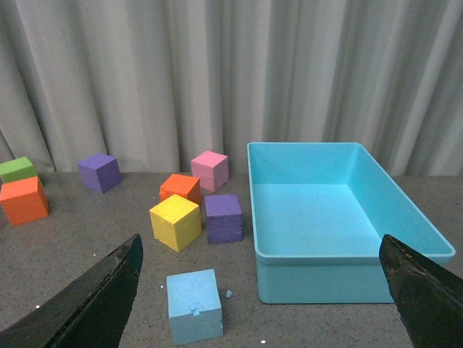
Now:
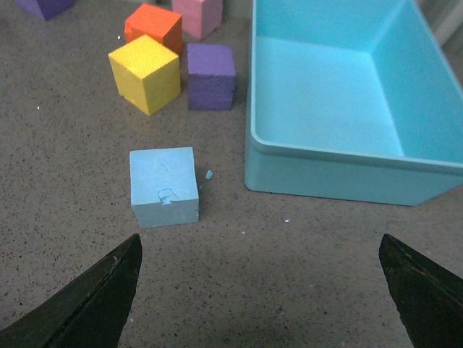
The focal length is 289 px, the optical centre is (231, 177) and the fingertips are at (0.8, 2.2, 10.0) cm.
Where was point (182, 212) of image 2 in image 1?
[209, 323]
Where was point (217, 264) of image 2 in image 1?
out of view
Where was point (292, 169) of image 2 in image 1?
[293, 277]
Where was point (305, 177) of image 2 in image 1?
[309, 284]
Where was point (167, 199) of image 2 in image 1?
[197, 310]
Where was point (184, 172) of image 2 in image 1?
[209, 288]
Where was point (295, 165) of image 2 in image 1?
[294, 273]
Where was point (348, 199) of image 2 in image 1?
[352, 302]
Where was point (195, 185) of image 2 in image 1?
[218, 297]
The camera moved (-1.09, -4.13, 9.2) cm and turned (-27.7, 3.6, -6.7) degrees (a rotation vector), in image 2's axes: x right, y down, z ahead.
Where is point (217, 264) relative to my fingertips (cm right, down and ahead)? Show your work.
Same point in image 1: out of view, so can't triangulate
Depth ≈ 28.1 cm
Right of the camera = (x − centre x) × depth ÷ focal length = (217 − 231) × 28.1 ÷ 289 = -1.4 cm
Down from the camera = (y − centre y) × depth ÷ focal length = (264 − 177) × 28.1 ÷ 289 = 8.5 cm
Offset = (right, down, depth) − fingertips = (-1.4, 8.5, 28.1) − (0.8, 2.2, 10.0) = (-2.2, 6.3, 18.1) cm
Between the fingers? no
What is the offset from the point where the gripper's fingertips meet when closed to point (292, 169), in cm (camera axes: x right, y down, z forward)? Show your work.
Same point in image 1: (293, 277)
Lens distortion: small
Corrected for the turn = (293, 277) rotated by (27.7, -3.6, 6.7) degrees = (268, 138)
Shift in y = 138 − 169 = -31 px
Pixels from centre = 138 − 177 = -39 px
Depth = (focal length × move down − pixels from centre × move ahead) ÷ shift = (289 × (-4.13) − (-39) × 9.2) ÷ (-31) = (-1193.57 − (-358.8)) ÷ (-31) = -834.77 ÷ (-31) = 26.9 cm
Right of the camera = (x − centre x) × depth ÷ focal length = (292 − 231) × 26.9 ÷ 289 = 5.7 cm
Down from the camera = (y − centre y) × depth ÷ focal length = (169 − 177) × 26.9 ÷ 289 = -0.7 cm
Offset = (right, down, depth) − fingertips = (5.7, -0.7, 26.9) − (0.8, 2.2, 10.0) = (4.9, -2.9, 16.9) cm
Between the fingers? no
